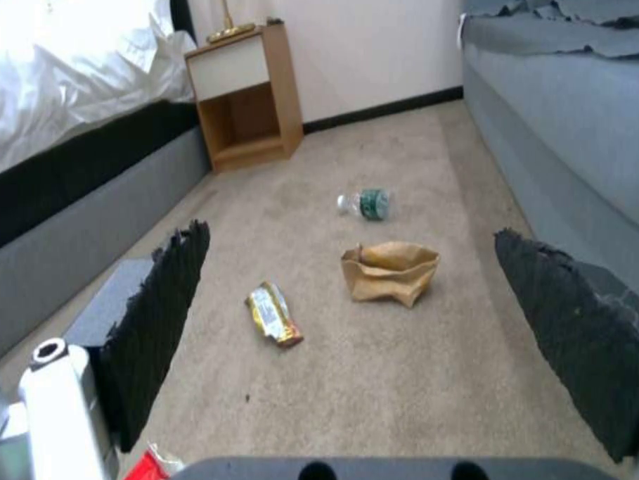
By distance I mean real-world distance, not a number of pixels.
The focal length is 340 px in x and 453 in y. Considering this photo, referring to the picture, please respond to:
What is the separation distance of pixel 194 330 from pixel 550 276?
76.6cm

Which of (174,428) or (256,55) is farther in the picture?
(256,55)

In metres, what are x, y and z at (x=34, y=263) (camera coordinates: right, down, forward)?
(-0.783, 0.048, 0.940)

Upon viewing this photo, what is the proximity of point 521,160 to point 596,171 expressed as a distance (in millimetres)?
371

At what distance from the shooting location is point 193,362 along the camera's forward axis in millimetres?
684

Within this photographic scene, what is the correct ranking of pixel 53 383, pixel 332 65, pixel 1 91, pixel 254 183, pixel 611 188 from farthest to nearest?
pixel 332 65 > pixel 254 183 > pixel 1 91 > pixel 611 188 > pixel 53 383

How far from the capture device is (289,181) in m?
1.356

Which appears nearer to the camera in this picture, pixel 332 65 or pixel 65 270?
pixel 65 270

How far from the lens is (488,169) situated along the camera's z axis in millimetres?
1001

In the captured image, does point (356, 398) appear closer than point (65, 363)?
No

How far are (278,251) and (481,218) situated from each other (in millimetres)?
523

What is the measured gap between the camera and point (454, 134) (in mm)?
1303

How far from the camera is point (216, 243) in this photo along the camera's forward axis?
3.571 ft

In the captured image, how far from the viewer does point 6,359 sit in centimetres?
85.3

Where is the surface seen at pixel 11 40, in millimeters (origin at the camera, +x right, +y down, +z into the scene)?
(-829, -403, 924)

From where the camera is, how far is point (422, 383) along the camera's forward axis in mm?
517

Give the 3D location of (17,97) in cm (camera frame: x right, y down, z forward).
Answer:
(-78.9, -28.0, 89.6)

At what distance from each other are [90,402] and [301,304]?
26.80 inches

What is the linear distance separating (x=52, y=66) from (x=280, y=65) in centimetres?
90.0

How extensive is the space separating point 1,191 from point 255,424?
2.871 ft

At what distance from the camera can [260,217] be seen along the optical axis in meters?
1.157

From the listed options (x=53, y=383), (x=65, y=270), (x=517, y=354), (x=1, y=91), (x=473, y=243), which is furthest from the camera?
(x=65, y=270)

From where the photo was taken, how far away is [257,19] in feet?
5.786
